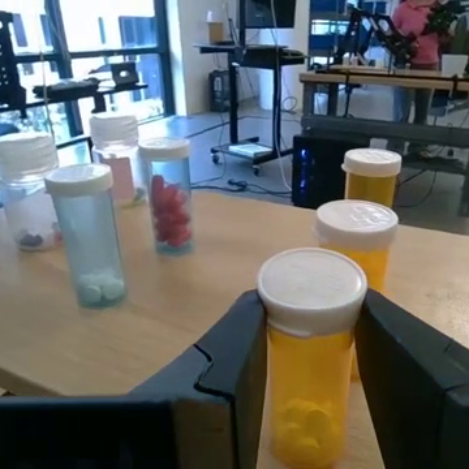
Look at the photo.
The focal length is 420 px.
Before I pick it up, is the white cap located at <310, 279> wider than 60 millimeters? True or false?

false

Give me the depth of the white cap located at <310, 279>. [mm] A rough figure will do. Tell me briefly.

101 millimeters from the camera.

